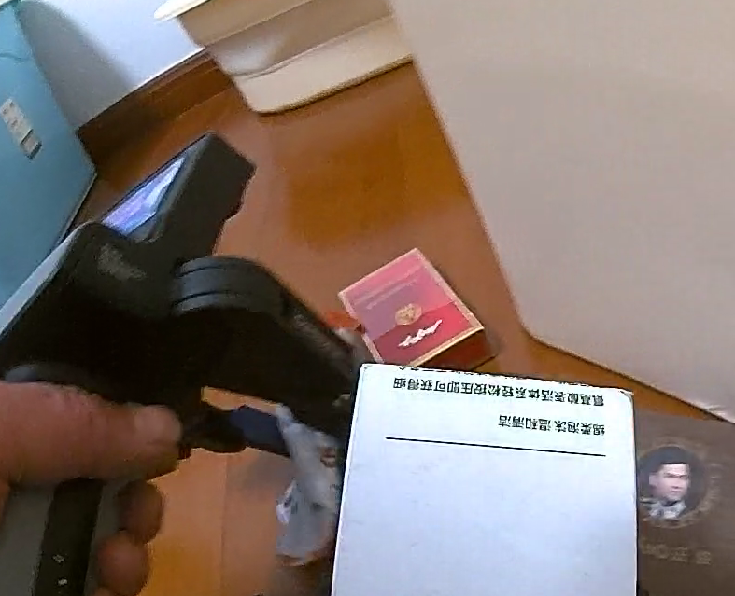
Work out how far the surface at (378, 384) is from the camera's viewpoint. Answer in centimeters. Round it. Maybe 11cm.
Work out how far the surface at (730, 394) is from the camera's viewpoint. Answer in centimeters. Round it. Maybe 20cm.
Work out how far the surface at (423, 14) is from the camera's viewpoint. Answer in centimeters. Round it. Maybe 18cm.
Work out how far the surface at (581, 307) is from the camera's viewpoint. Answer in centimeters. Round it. Maybe 24cm.
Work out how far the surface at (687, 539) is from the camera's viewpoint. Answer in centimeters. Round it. Maybe 16cm.
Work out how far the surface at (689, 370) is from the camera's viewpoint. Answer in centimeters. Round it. Maybe 21cm.
